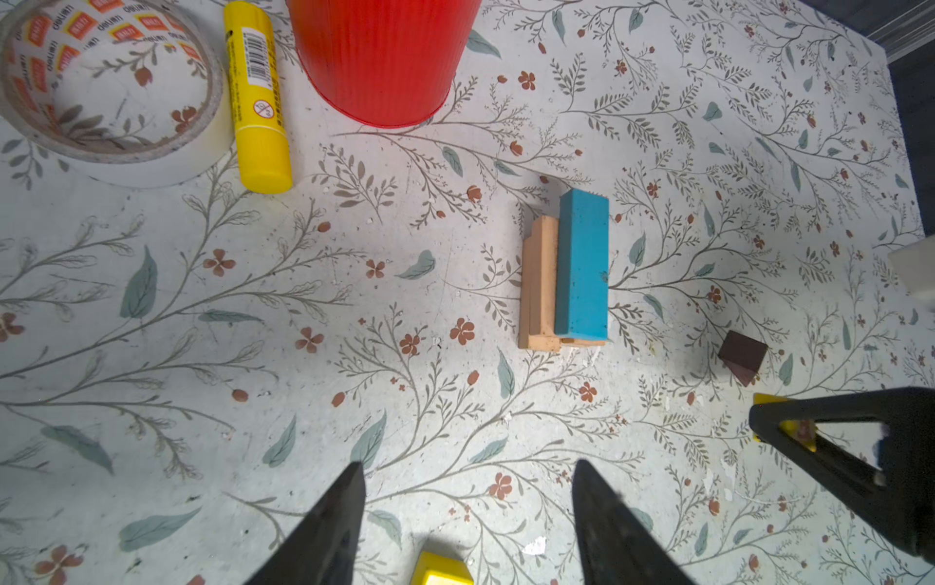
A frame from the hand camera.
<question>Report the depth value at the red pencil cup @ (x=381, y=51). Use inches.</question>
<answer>Looks like 6.7 in.</answer>
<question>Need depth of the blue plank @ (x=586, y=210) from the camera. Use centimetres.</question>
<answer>Somewhere near 21.4 cm.</answer>
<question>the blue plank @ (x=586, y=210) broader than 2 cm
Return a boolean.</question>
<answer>True</answer>
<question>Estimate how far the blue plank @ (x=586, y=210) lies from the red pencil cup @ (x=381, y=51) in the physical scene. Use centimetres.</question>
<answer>I get 14.6 cm.</answer>
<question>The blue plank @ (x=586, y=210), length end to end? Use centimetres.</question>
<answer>It measures roughly 9.0 cm.</answer>
